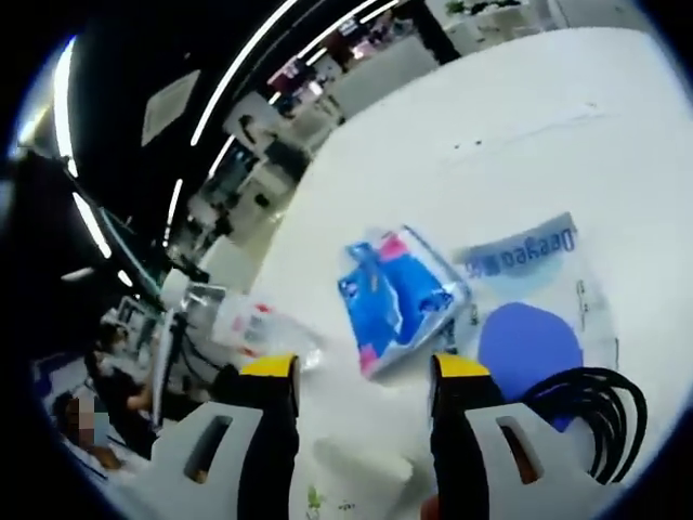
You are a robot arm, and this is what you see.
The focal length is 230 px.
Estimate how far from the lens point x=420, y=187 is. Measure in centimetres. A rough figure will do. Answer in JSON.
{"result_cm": 28}

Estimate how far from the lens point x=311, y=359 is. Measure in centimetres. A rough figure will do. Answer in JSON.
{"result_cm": 23}

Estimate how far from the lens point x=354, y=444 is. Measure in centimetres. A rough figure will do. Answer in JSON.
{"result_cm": 15}

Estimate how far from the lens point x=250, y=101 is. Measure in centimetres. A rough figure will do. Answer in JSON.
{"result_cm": 326}

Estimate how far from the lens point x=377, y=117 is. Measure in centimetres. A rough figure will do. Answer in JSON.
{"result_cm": 59}

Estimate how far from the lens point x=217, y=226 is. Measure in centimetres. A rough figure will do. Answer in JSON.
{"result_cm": 431}

